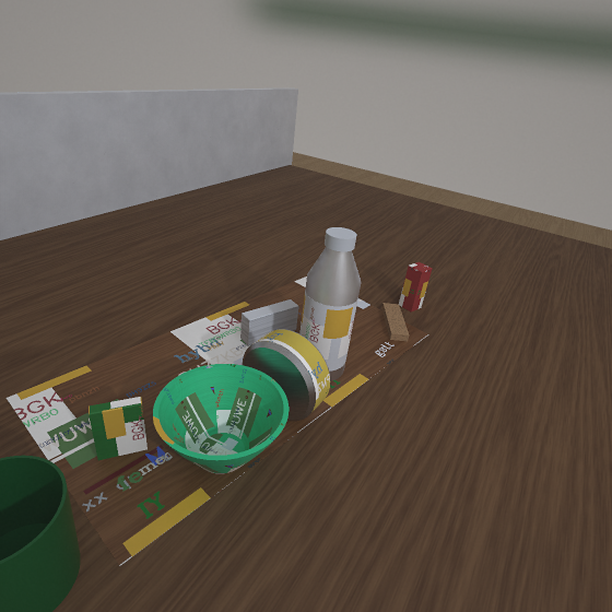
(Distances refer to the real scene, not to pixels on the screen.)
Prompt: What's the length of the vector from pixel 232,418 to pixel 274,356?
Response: 7.1 cm.

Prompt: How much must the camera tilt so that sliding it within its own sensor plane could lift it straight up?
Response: 31°.

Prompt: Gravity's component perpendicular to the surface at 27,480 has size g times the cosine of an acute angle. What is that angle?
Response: 88°.

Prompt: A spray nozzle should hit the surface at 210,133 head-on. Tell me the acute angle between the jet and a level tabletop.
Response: 0°.

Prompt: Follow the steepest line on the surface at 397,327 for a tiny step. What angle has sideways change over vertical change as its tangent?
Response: 89°.

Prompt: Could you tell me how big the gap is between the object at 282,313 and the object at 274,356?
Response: 6.5 cm.

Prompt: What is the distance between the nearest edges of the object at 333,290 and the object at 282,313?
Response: 4.4 cm.

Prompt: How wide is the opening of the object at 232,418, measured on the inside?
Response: 10.0 cm.

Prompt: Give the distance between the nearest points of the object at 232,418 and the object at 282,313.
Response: 10.6 cm.

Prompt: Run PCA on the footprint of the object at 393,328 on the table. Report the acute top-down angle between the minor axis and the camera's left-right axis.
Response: 3°.

